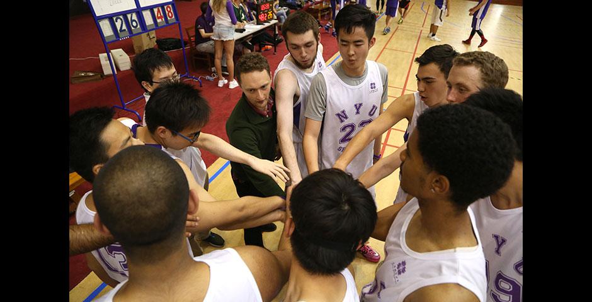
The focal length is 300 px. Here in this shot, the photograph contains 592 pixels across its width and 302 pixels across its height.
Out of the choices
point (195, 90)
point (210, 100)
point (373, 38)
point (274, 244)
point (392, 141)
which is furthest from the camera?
point (210, 100)

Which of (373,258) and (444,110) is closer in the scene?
(444,110)

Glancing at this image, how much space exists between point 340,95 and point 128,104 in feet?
16.6

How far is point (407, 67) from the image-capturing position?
7.98 metres

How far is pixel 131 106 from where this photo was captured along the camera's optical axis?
19.3 ft

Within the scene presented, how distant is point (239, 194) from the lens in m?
2.80

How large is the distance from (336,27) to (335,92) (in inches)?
19.6

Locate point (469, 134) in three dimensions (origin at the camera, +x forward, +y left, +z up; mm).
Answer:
(1057, -608, 56)

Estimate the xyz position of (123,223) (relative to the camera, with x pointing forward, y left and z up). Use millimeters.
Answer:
(931, 534, -225)

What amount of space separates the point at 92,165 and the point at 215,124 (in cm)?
384

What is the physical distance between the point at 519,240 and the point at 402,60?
7928 millimetres

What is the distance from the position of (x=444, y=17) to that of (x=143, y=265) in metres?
15.6

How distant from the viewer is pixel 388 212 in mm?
1814

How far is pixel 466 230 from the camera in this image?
1247mm

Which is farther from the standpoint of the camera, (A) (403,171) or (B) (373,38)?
(B) (373,38)

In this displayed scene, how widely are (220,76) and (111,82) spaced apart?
2.10 m

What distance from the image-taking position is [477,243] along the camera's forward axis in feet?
4.00

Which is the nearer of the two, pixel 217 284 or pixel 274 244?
pixel 217 284

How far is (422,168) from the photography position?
1.19m

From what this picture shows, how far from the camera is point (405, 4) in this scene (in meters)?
11.6

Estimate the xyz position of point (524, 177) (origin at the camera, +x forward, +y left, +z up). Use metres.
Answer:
(1.24, -0.94, -0.11)

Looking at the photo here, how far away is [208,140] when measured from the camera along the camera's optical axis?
93.6 inches

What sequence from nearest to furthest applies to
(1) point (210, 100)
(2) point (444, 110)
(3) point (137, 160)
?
(3) point (137, 160), (2) point (444, 110), (1) point (210, 100)
